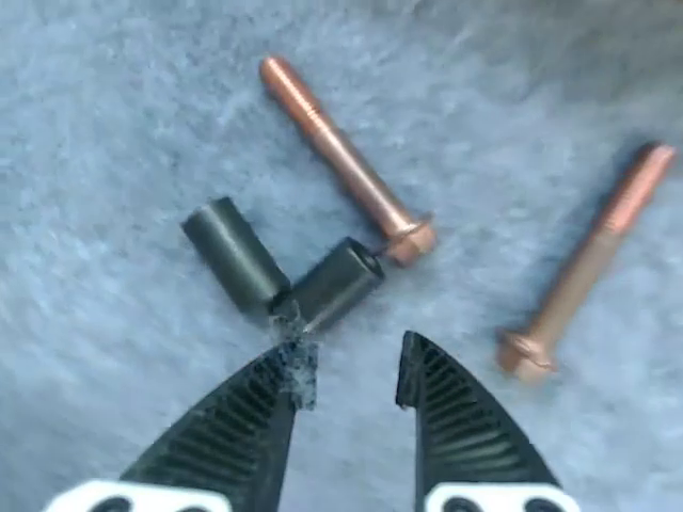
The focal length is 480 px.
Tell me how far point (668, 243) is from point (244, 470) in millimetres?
124

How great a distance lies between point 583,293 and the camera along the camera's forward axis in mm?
133

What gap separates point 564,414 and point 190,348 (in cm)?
12.3

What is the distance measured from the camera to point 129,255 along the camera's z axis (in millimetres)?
166

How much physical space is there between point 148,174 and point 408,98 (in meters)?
0.09

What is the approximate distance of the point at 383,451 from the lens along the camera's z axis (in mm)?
159

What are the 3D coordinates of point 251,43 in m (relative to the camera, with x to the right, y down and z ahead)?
(-0.032, -0.066, 0.149)

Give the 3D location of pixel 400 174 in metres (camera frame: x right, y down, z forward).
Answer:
(0.014, -0.025, 0.146)

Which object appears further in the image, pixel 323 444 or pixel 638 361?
pixel 323 444

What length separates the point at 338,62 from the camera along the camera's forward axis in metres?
0.14

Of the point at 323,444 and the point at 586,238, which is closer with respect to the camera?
the point at 586,238

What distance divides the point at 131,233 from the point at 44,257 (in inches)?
1.45

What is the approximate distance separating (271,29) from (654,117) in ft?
0.37

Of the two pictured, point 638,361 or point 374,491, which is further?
point 374,491

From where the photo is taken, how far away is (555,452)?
0.15 m

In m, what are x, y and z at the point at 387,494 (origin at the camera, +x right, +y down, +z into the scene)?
(0.011, 0.079, 0.161)

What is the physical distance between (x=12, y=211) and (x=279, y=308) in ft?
0.35

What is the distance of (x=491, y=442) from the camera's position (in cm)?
8.7

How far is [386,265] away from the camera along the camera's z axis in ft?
0.49

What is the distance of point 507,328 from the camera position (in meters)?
0.14

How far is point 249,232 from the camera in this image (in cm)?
14.8
